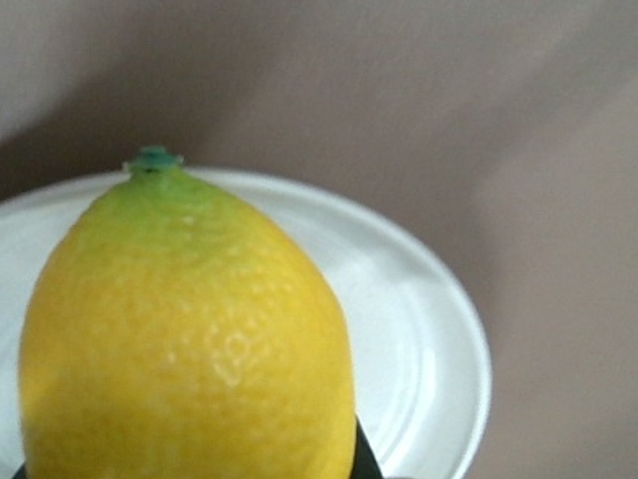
1. Point x=585, y=152 and the lemon seen at x=191, y=386: which one is nearer to the camera?
lemon seen at x=191, y=386
2. Tell me the distance between the lemon seen at x=191, y=386 and point x=181, y=44. In centimeters, please. Round it. Leave out the unit.
9
3. Point x=209, y=355: less than 4 cm from camera? (yes/no)
no
4. how far away is point x=523, y=38 from the camera in this shot
In centimeters, please. Round it. Leave out the unit.
17
5. Measure point x=585, y=152 to point x=209, y=355, straight line. In centimeters, please. Round it. Leave out the unit.
15
